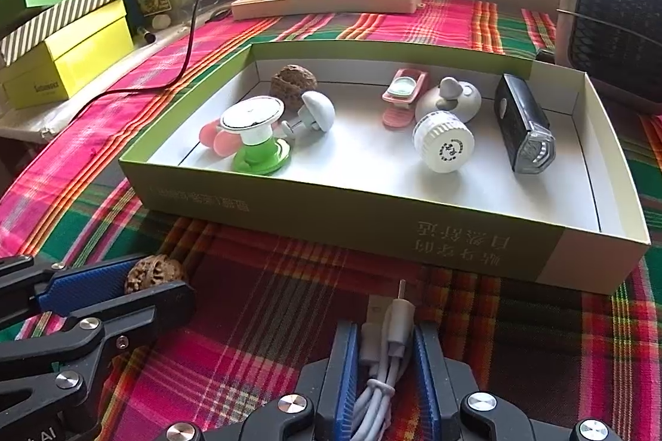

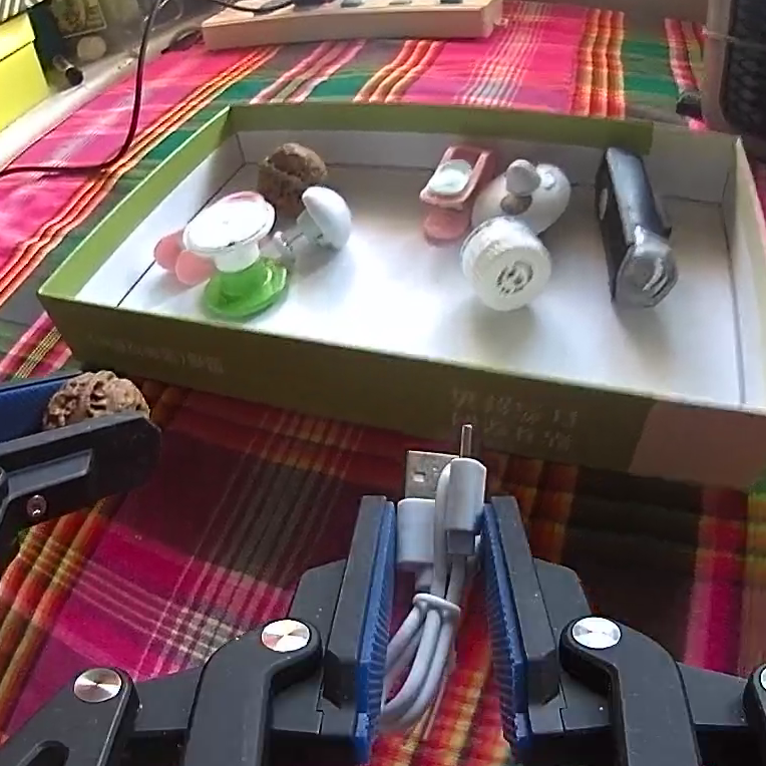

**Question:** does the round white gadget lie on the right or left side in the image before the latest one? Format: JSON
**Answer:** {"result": "right"}

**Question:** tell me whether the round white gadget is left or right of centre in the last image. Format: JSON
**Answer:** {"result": "right"}

